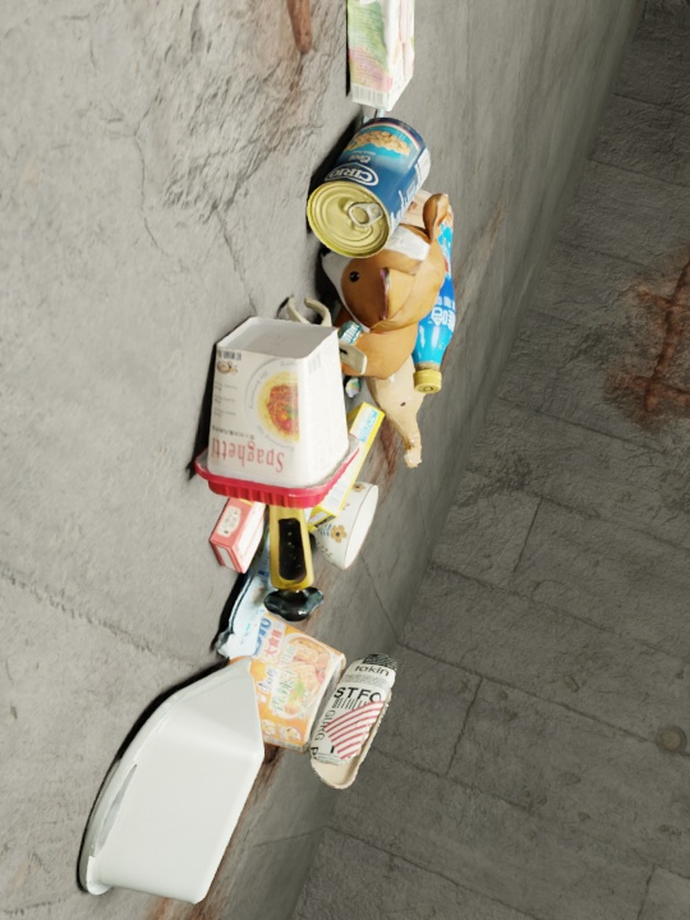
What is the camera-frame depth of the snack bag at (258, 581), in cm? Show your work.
Edges: (302, 518), (250, 656)
Actual size across the line of sight ≈ 15.5 cm
Size in pixels = √((302 - 250)² + (656 - 518)²) = 147 px
Focal length ≈ 1170 px
Depth = focal length · actual size / size in pixels = 1170 · 15.5 / 147 = 123.4 cm
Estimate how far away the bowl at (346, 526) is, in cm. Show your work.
Edges: (374, 484), (327, 560)
Actual size across the line of sight ≈ 11.2 cm
Size in pixels = √((374 - 327)² + (560 - 484)²) = 89 px
Depth = focal length · actual size / size in pixels = 1170 · 11.2 / 89 = 147.2 cm
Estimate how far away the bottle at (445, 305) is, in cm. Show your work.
Edges: (452, 215), (416, 388)
Actual size across the line of sight ≈ 19.3 cm
Size in pixels = √((452 - 416)² + (388 - 215)²) = 177 px
Depth = focal length · actual size / size in pixels = 1170 · 19.3 / 177 = 127.6 cm
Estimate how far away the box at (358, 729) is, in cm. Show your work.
Edges: (382, 653), (325, 783)
Actual size across the line of sight ≈ 16.3 cm
Size in pixels = √((382 - 325)² + (783 - 653)²) = 142 px
Depth = focal length · actual size / size in pixels = 1170 · 16.3 / 142 = 134.3 cm
